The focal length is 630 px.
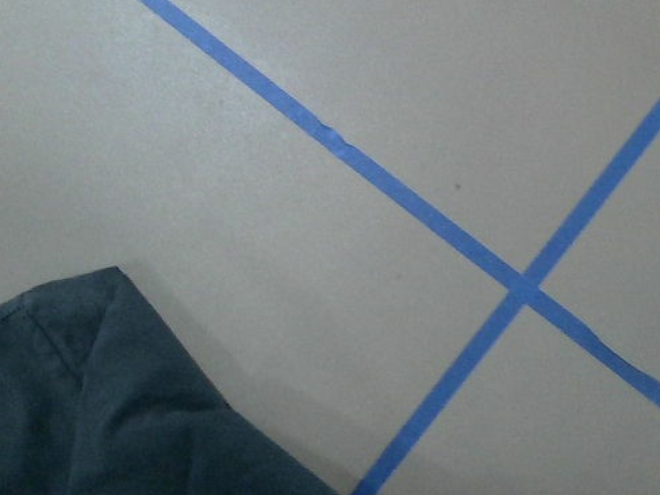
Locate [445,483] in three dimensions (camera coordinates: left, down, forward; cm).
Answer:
(-5.7, 11.6, 30.3)

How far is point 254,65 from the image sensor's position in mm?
342

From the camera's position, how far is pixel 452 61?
0.333 meters

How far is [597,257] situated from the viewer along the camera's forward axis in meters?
0.312

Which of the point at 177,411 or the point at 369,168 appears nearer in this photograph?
the point at 177,411

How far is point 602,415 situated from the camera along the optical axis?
0.301 m

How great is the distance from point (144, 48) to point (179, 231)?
10.6 cm

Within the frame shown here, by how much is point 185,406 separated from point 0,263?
134mm

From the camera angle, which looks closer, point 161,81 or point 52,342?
point 52,342

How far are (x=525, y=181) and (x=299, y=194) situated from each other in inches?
4.55

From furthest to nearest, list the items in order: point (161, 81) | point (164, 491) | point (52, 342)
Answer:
1. point (161, 81)
2. point (52, 342)
3. point (164, 491)

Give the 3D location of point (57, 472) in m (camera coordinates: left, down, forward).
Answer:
(0.135, 0.112, 0.305)

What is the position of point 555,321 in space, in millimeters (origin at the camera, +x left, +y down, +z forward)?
(-111, 36, 309)

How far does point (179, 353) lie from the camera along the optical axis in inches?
12.19

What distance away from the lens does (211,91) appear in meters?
0.343

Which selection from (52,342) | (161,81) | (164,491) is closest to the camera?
(164,491)

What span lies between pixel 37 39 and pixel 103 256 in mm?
131

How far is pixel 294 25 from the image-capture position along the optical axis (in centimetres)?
34.4

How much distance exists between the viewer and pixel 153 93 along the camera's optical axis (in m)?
0.345

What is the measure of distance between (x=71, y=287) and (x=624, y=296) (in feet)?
0.920

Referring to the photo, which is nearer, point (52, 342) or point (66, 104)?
point (52, 342)

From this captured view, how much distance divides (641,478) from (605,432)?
0.027 meters

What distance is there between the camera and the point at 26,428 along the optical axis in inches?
12.16
